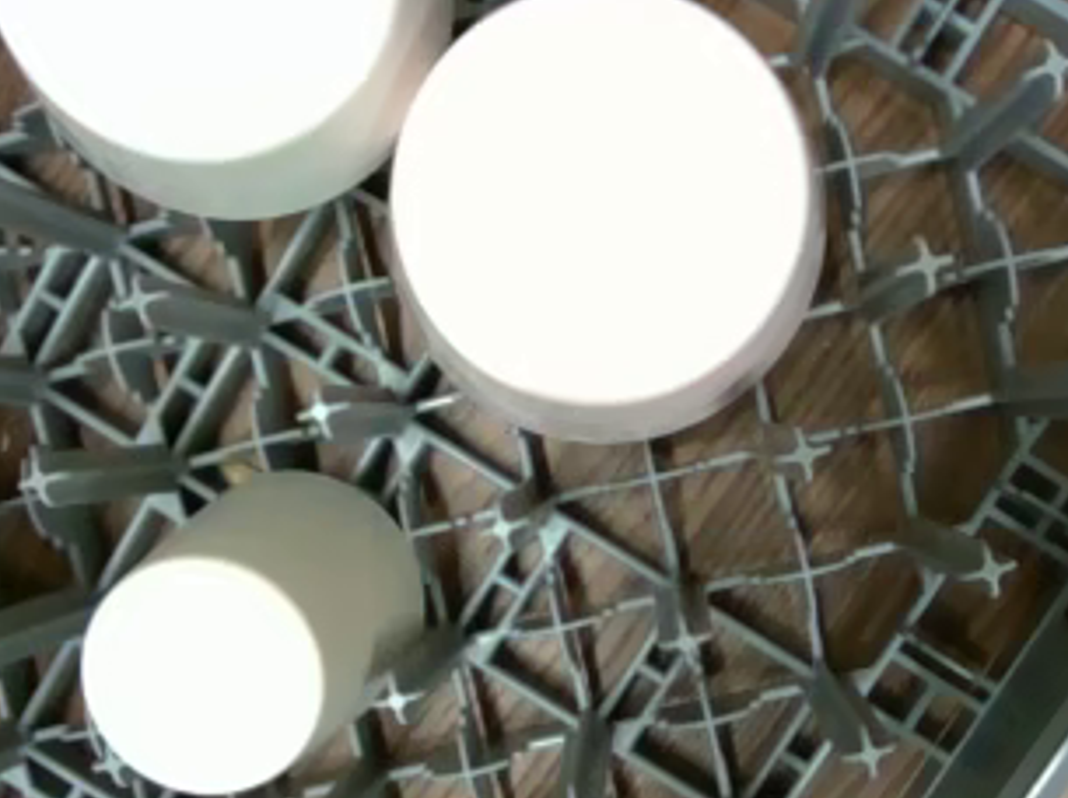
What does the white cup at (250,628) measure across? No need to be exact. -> 2 in.
